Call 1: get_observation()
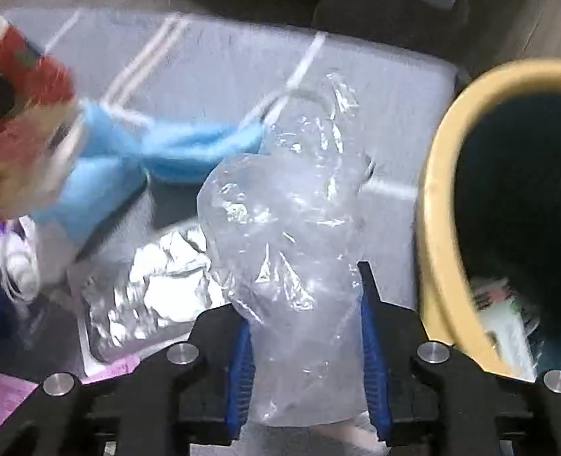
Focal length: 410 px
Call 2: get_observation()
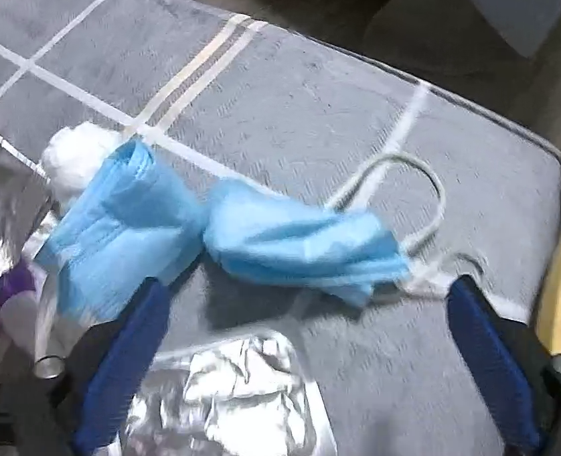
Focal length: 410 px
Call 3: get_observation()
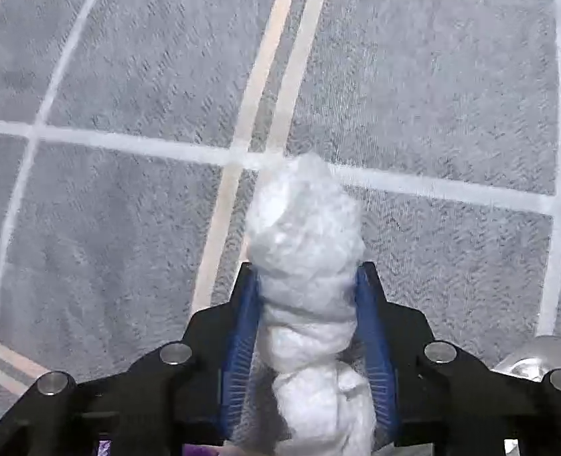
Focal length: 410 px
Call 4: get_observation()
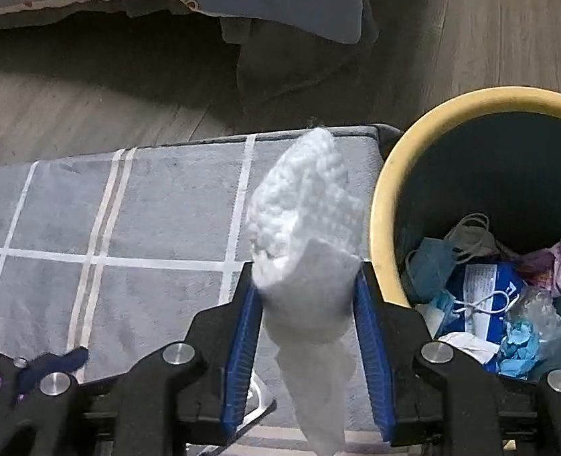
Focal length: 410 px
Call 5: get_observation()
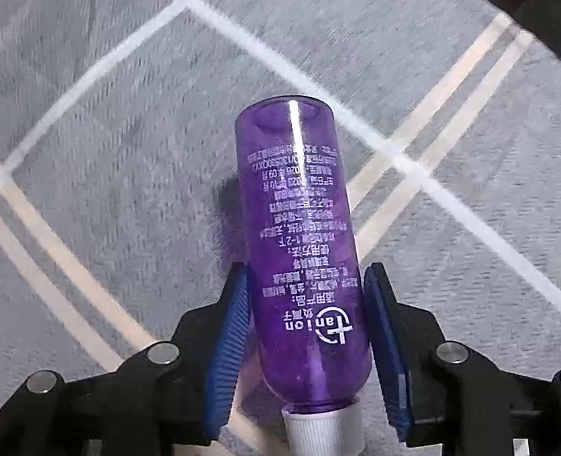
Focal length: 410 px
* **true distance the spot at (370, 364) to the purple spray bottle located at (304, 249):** 3.7 cm
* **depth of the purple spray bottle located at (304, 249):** 10.5 cm
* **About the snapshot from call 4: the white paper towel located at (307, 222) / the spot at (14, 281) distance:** 35.2 cm
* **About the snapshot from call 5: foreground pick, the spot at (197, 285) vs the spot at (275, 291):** The spot at (275, 291)
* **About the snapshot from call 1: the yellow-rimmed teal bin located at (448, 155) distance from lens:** 19.7 cm
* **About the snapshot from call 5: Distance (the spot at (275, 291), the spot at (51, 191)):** 10.5 cm
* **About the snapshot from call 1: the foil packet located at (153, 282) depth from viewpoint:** 20.6 cm
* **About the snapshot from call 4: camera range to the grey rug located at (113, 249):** 33.0 cm
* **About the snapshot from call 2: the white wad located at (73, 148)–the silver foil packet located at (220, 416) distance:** 13.4 cm
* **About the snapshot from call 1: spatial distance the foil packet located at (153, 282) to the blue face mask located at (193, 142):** 7.7 cm
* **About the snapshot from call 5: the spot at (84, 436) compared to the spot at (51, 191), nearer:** The spot at (84, 436)
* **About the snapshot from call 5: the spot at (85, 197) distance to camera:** 14.9 cm
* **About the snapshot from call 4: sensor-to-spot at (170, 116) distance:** 69.7 cm
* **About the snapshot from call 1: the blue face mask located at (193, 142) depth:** 21.3 cm
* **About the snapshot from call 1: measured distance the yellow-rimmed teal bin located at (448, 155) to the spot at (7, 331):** 27.6 cm
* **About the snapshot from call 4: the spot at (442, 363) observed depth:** 7.4 cm
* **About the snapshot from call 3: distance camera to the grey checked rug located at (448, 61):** 14.8 cm
